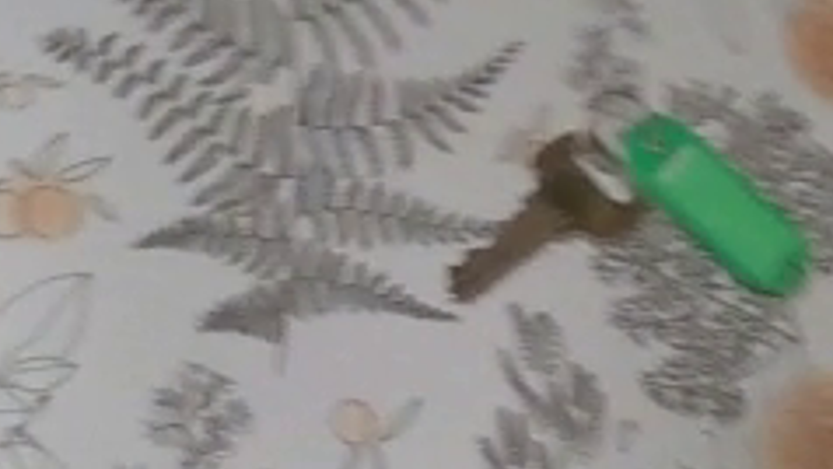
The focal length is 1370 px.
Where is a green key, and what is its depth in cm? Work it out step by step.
Pixel: (677, 166)
Edges: (631, 128), (800, 281)
Size in the image = √((800 − 631)² + (281 − 128)²) = 228 px
Real size ≈ 4.8 cm
Depth = focal length × real size ÷ size in the image = 1370 × 4.8 ÷ 228 = 28.8 cm
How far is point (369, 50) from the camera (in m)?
0.282
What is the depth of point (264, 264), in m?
0.257
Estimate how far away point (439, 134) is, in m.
0.280
